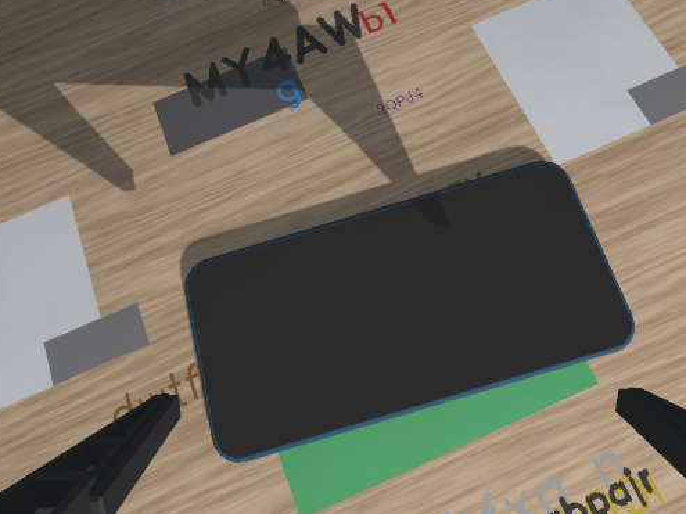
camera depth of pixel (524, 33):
0.166 m
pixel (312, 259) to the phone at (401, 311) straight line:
0.039 m
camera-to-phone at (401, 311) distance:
0.141 m
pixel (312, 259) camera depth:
0.148 m
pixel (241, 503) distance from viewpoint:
0.142 m
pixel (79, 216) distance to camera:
0.171 m
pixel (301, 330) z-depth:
0.143 m
